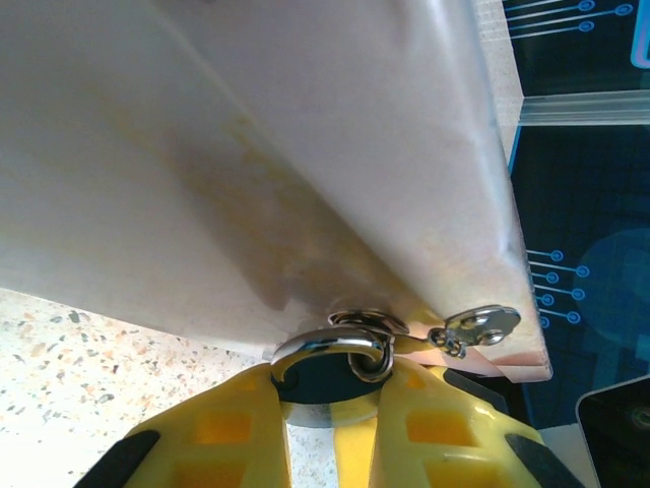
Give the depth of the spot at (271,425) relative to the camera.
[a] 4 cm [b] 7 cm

[b]

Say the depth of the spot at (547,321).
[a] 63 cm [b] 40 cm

[a]

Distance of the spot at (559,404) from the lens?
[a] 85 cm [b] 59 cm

[b]

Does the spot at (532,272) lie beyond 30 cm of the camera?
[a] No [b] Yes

[b]

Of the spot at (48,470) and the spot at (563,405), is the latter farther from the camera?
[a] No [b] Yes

[b]

